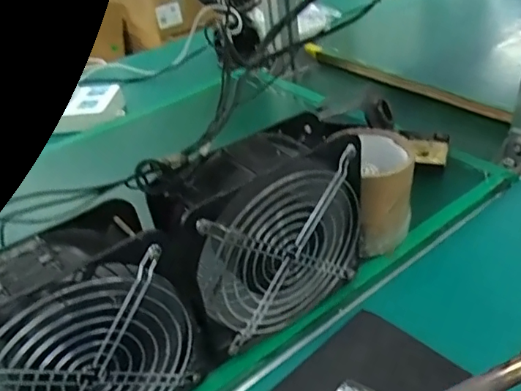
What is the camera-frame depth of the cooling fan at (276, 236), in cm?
39.8
